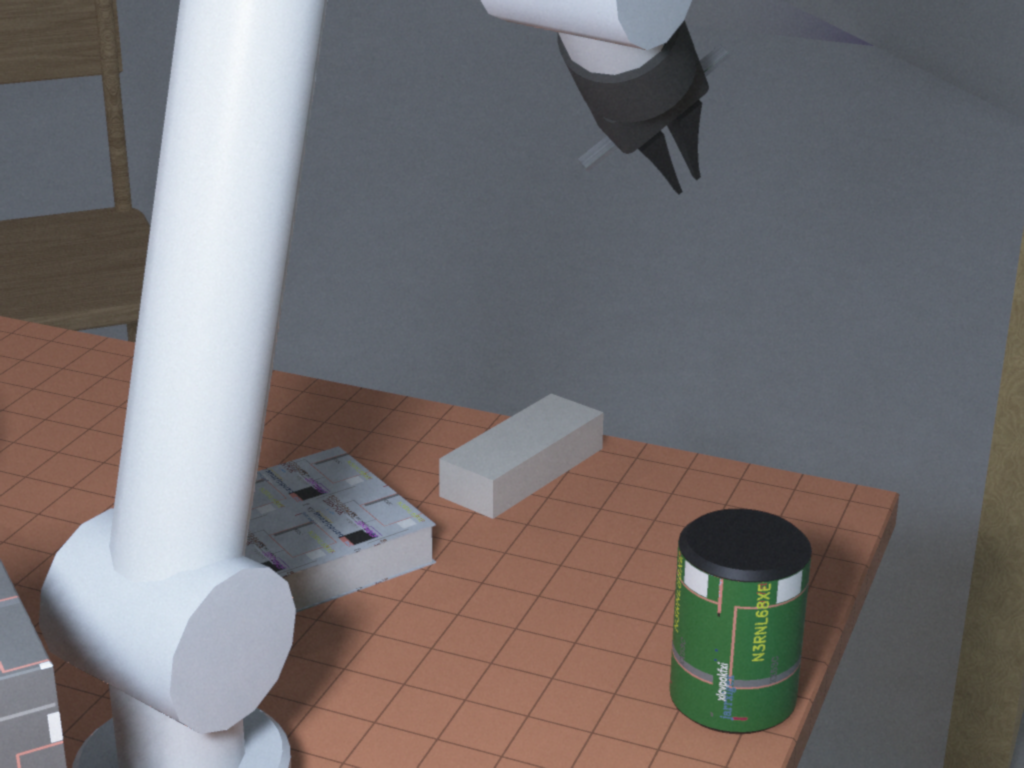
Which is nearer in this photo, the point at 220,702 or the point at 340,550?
the point at 220,702

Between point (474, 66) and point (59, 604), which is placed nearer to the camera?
point (59, 604)

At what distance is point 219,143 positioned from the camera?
31.23 inches

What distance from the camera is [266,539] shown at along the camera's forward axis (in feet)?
3.679

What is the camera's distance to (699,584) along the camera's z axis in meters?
0.959

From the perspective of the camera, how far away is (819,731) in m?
2.419

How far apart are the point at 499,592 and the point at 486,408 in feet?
7.068

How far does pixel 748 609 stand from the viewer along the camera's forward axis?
0.952 metres

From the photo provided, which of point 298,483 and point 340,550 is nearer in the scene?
point 340,550

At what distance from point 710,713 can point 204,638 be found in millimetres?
308

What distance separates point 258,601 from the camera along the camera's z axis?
0.861 m

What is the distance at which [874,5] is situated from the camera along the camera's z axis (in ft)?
17.948

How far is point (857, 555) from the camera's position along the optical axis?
1.166m

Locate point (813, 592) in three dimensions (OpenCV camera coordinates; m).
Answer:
(0.194, 0.134, 1.126)

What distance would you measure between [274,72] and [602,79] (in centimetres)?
26.9

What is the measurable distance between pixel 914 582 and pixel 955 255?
1401mm

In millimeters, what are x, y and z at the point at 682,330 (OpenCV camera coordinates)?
(350, -110, 3592)

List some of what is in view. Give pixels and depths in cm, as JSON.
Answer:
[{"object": "can", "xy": [739, 620], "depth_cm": 95.6}]
